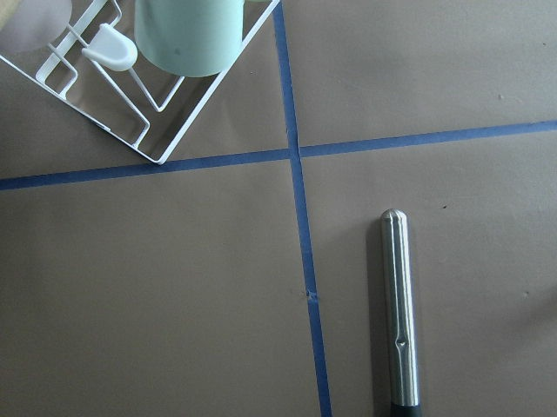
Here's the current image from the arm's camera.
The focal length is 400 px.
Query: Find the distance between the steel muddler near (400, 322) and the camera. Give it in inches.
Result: 14.1
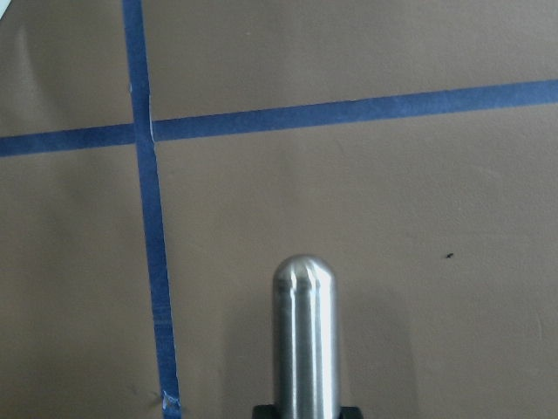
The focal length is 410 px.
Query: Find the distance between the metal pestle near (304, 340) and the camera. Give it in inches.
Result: 7.0
